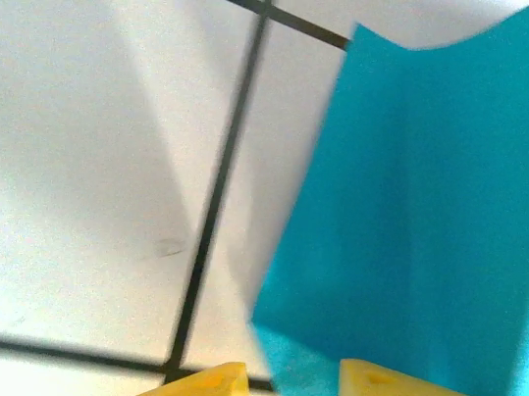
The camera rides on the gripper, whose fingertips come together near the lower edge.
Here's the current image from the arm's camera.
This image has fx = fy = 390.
Prompt: Is moving up or moving down in the wrist cam view what aims the gripper at the teal paper at (379, 281)? Reply in plain English.
Response: Up, in its own frame.

Prompt: The teal paper at (379, 281): still ahead of the fingertips after they advance 4 centimetres in the direction they face? Return a boolean.
Response: False

Prompt: Side offset from my fingertips to the teal paper at (379, 281)? Reply in plain English.
Response: Close to 2.6 centimetres right.

